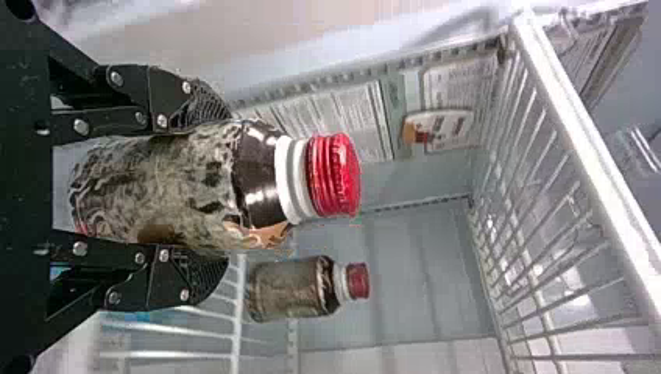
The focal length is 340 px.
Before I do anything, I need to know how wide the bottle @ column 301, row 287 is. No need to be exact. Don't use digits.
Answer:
Six centimetres.
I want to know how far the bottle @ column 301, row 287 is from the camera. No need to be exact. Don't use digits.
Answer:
Thirty-four centimetres.
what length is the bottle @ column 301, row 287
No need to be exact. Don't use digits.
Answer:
Thirteen centimetres.
